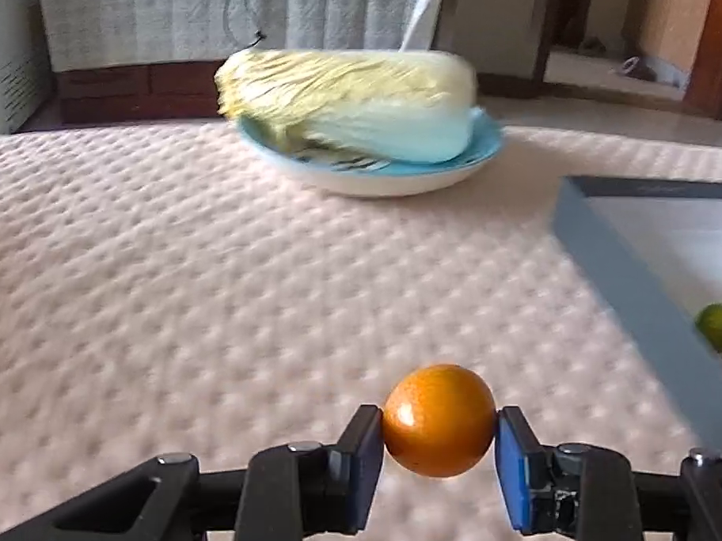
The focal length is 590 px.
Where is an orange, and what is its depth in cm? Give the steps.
Position in the image: (438, 432)
Edge pixels: (439, 364), (439, 478)
Size in the image = 478 − 364 = 114 px
Actual size ≈ 2.9 cm
Depth = focal length × actual size ÷ size in the image = 590 × 2.9 ÷ 114 = 15.0 cm
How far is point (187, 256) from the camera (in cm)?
31.8
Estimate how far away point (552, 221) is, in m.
0.389
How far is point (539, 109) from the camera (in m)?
2.204
